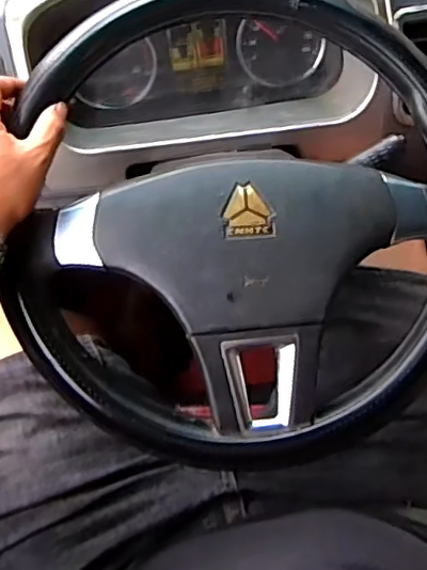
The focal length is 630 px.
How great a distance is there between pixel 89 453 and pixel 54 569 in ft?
0.322

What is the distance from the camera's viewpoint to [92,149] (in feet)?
2.210

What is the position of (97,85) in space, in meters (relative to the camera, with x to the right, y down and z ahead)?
(-0.134, -0.232, 0.712)

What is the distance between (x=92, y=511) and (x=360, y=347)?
11.59 inches

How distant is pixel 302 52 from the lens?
0.736 meters

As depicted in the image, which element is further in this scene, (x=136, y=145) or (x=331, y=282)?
(x=136, y=145)

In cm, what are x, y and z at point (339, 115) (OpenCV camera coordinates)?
(13.9, -18.6, 66.9)

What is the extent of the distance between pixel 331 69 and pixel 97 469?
1.670 feet

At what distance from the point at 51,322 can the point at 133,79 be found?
1.128 ft

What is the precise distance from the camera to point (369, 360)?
0.628 meters

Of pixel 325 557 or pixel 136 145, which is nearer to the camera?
pixel 325 557

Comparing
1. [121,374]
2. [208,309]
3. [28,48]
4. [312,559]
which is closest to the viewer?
[312,559]

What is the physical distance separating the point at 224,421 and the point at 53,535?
0.662 feet

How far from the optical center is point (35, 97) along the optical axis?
1.633 ft

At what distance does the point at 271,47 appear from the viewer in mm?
723

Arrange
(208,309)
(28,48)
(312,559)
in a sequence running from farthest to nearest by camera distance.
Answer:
(28,48), (208,309), (312,559)

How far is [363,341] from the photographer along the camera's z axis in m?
0.631

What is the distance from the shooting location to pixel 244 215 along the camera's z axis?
514mm

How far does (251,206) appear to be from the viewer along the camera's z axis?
0.514m

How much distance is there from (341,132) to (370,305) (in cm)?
19.2

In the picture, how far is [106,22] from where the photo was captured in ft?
1.667

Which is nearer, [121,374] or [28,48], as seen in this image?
[28,48]

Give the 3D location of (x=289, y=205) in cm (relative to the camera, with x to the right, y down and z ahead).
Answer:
(6.3, -6.7, 51.3)
